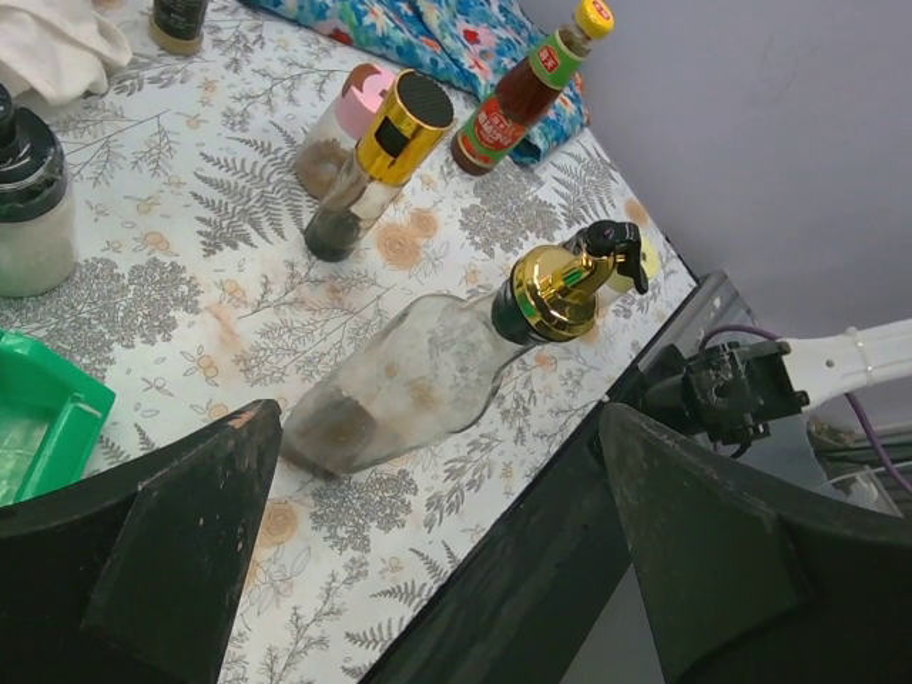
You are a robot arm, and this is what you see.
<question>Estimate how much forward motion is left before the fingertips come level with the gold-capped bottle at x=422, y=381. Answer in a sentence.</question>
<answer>Measured along the approach axis, the fingertips are short of the gold-capped bottle at x=422, y=381 by 0.064 metres.</answer>
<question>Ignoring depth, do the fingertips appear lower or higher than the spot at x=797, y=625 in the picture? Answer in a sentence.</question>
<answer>The fingertips are higher in the picture.</answer>
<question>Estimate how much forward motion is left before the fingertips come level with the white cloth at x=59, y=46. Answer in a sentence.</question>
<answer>Measured along the approach axis, the fingertips are short of the white cloth at x=59, y=46 by 0.297 metres.</answer>
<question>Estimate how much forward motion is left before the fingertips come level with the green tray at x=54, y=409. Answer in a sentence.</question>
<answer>Measured along the approach axis, the fingertips are short of the green tray at x=54, y=409 by 0.088 metres.</answer>
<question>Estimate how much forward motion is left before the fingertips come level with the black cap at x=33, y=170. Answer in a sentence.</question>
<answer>Measured along the approach axis, the fingertips are short of the black cap at x=33, y=170 by 0.146 metres.</answer>
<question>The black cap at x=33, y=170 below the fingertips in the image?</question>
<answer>No.</answer>
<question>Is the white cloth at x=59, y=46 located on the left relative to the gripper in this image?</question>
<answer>Yes</answer>
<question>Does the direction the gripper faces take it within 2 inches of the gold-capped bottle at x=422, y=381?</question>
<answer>No</answer>
